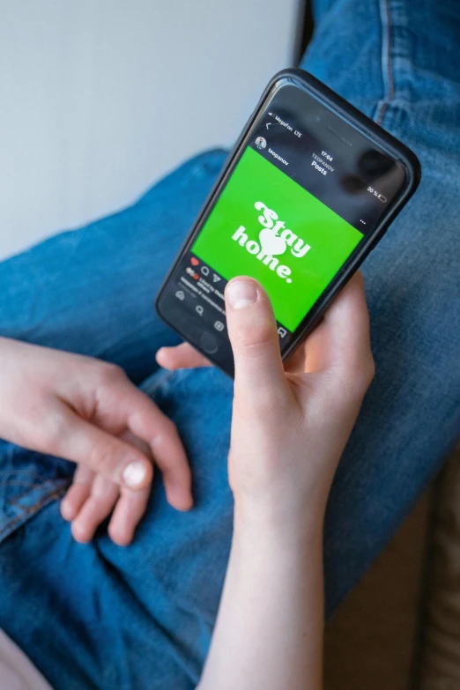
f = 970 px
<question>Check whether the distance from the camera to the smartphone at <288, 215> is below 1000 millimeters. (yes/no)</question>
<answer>Yes</answer>
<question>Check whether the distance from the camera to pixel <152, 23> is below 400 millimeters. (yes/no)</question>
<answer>No</answer>
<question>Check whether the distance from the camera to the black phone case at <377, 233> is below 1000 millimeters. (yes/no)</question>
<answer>Yes</answer>
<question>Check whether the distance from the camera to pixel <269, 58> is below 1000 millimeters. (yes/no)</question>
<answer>Yes</answer>
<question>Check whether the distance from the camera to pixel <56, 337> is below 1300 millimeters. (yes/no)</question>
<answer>Yes</answer>
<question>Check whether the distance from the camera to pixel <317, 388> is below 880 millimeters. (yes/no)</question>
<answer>Yes</answer>
